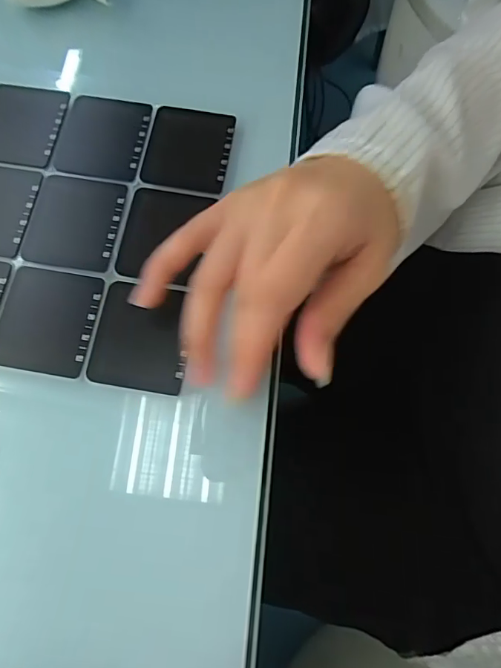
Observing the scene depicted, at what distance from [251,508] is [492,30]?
0.31 m

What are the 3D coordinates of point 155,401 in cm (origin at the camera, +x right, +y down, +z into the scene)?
(-4.8, 3.3, 22.6)

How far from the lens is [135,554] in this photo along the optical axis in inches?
8.06

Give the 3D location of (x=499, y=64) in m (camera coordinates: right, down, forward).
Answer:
(0.141, -0.154, 0.260)

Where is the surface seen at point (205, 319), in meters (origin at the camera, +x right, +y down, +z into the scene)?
(-0.021, -0.007, 0.207)

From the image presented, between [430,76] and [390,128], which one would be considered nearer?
[390,128]

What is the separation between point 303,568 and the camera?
35.8cm

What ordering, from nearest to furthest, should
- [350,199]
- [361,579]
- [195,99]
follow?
[350,199] → [361,579] → [195,99]

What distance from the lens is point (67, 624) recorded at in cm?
19.4

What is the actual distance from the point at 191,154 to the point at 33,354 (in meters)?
0.15

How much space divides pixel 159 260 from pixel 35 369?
0.09 metres

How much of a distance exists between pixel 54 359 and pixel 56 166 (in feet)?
0.39

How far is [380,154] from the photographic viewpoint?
20.6 cm

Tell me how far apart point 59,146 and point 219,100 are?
0.33 meters

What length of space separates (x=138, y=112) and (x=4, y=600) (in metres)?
0.27

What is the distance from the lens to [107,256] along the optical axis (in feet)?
0.81

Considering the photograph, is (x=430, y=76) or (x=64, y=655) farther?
(x=430, y=76)

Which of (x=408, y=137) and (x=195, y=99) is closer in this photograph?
(x=408, y=137)

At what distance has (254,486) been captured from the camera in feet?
0.68

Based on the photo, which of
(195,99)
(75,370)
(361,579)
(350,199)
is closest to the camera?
(350,199)

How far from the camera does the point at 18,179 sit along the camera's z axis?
257 mm

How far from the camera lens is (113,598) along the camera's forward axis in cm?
19.8

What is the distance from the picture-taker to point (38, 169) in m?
0.26
